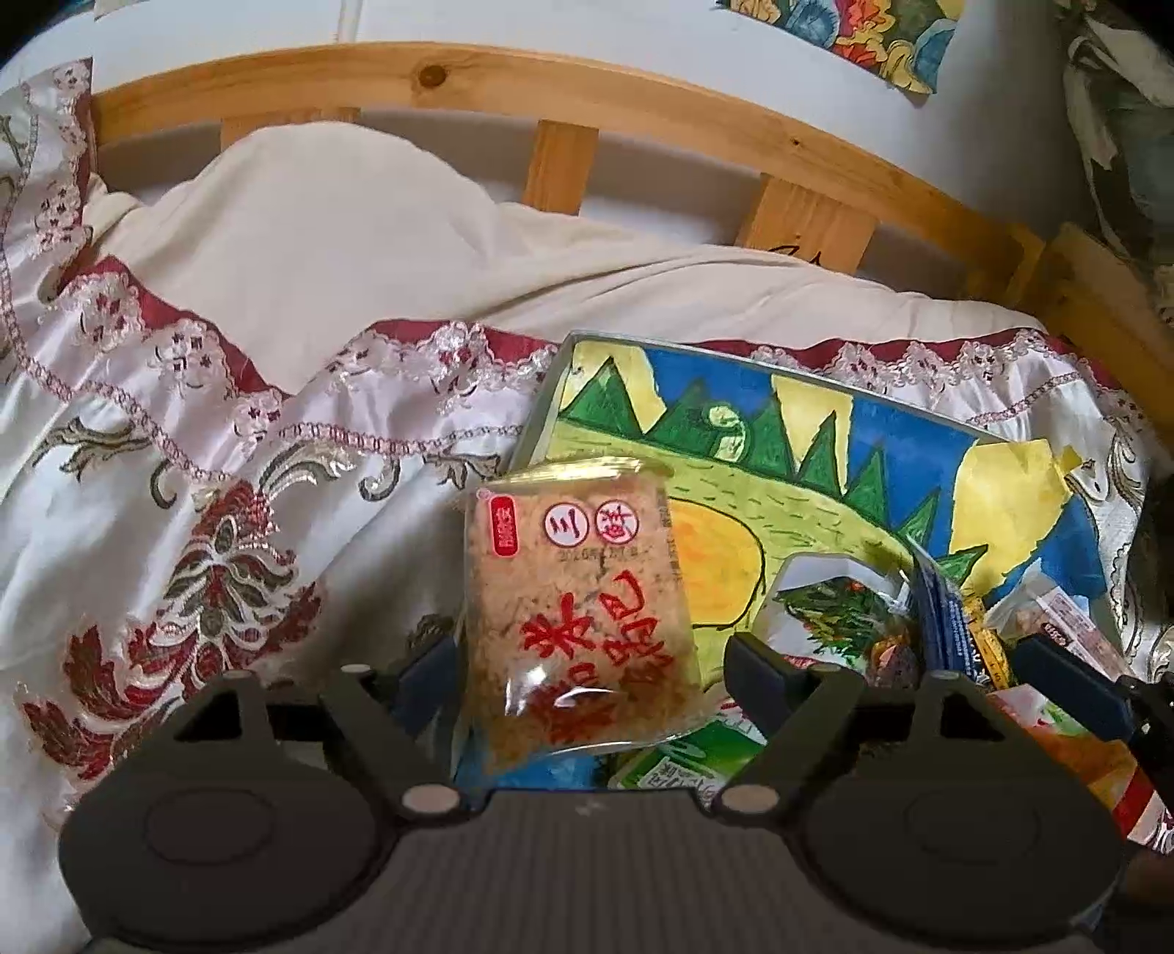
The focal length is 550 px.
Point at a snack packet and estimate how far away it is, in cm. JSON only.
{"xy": [580, 610], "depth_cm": 18.3}
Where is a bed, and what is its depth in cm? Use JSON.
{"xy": [221, 412], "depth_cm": 24.2}
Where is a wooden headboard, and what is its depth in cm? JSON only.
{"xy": [573, 140], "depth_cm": 33.8}
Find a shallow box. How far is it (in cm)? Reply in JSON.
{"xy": [830, 470], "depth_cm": 29.1}
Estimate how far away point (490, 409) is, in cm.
27.8
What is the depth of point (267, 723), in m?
0.07
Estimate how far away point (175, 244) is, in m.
0.23
